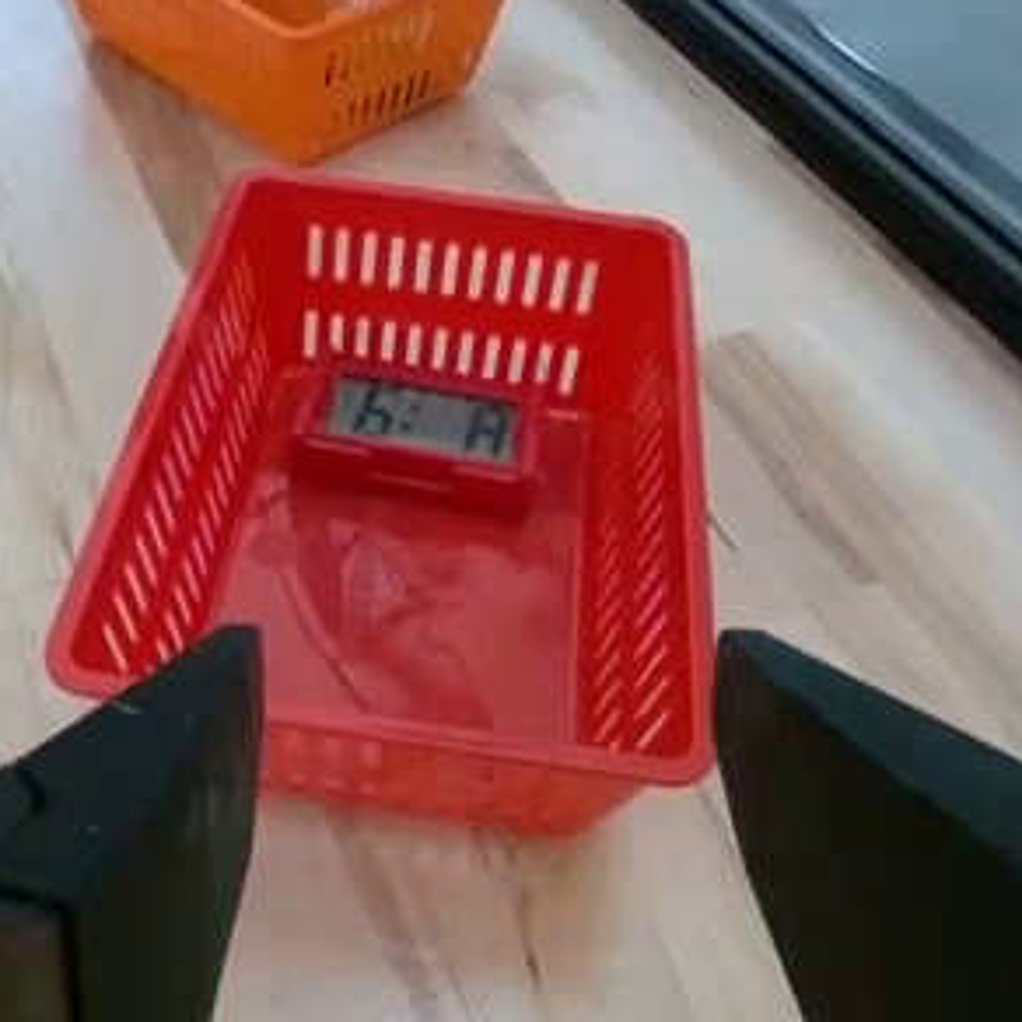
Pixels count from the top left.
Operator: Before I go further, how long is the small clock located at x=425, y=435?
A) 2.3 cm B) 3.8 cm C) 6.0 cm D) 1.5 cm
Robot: C
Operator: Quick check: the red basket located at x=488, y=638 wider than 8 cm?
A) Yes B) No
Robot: A
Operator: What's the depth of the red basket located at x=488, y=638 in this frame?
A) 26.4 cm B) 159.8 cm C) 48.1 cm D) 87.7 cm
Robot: A
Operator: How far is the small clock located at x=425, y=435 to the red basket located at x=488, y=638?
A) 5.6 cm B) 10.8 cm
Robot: A
